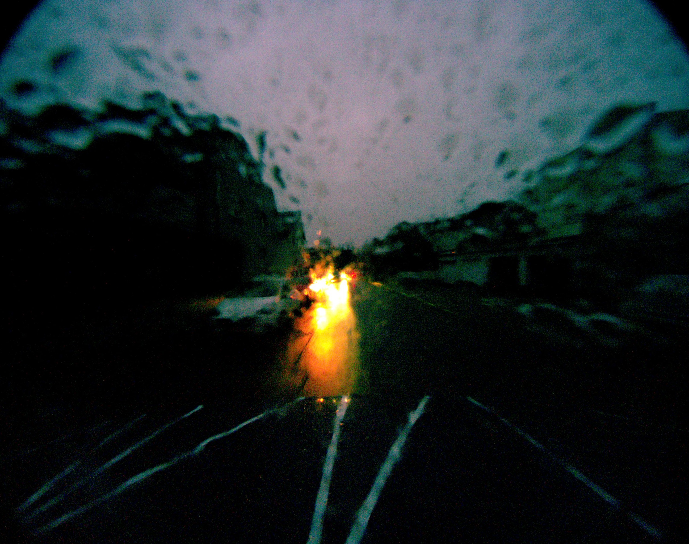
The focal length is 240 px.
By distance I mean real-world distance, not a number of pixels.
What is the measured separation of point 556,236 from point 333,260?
5937 centimetres

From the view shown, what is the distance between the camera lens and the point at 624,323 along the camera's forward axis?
158 inches

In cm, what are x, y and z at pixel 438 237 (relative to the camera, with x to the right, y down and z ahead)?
(1322, -533, 3462)

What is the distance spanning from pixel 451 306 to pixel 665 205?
711cm

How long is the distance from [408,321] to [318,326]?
3034 millimetres

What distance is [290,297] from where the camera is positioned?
7.69 metres

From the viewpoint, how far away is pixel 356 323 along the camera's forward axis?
26.6 feet

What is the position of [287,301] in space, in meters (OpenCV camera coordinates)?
(-1.65, 0.74, 6.80)

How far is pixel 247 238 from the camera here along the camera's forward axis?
14766 mm

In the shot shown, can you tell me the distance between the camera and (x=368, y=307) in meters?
11.3

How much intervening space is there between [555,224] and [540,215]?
1.63 m

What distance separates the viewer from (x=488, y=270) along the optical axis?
673 inches

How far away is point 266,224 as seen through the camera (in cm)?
1831

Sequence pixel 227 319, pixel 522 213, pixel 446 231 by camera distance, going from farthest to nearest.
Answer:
1. pixel 446 231
2. pixel 522 213
3. pixel 227 319

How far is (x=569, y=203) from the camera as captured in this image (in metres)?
19.8

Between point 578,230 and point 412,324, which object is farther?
point 578,230

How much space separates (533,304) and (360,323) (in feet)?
27.9

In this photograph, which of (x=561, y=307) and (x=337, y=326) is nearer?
(x=337, y=326)

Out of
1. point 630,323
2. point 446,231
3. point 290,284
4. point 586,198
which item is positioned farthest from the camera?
point 446,231

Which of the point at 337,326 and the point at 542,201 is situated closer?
the point at 337,326

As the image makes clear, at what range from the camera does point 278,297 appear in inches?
260

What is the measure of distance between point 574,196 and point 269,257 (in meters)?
24.8

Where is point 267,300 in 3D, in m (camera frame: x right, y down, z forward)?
(-2.00, 0.65, 6.19)
